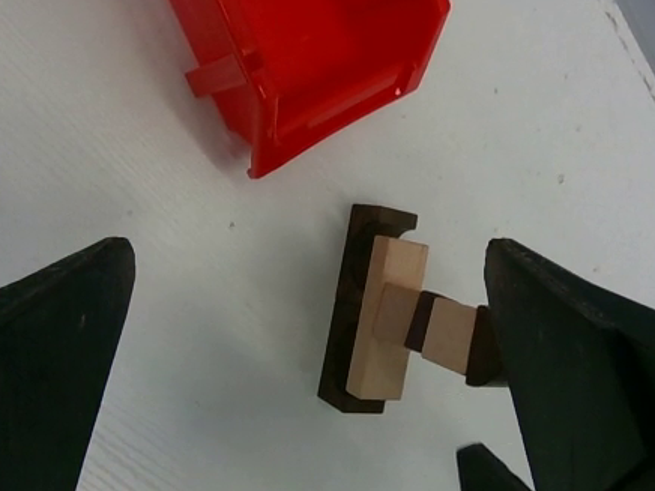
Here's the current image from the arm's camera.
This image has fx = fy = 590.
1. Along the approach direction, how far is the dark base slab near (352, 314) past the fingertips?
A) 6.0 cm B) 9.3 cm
B
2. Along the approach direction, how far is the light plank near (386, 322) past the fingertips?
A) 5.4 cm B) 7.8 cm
B
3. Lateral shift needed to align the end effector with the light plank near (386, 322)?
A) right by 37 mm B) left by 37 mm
A
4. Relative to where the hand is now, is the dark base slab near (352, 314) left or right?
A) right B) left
A
